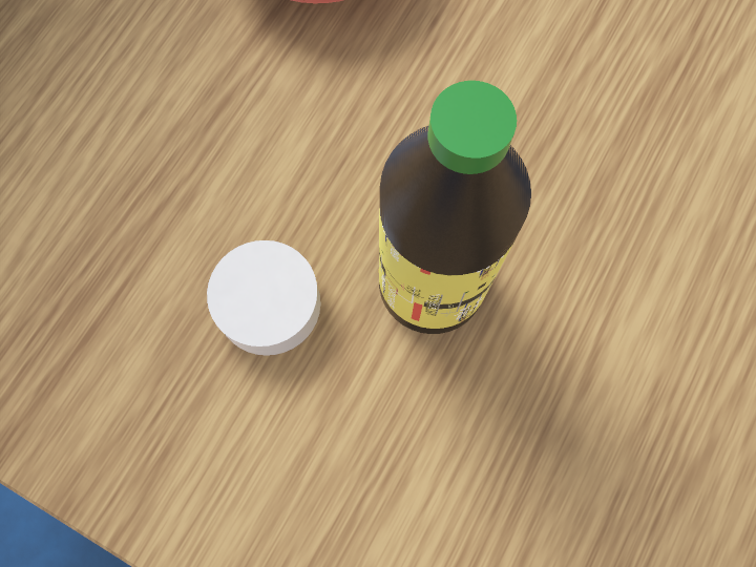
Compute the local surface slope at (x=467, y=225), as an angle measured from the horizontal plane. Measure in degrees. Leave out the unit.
64
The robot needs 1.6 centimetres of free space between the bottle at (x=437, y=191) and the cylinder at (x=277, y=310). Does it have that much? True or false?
True
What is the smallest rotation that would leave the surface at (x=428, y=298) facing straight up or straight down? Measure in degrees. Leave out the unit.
90
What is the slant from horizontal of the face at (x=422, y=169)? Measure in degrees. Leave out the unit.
64
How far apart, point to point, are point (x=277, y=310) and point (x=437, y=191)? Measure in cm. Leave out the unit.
16.4
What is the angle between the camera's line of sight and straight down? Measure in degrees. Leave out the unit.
16
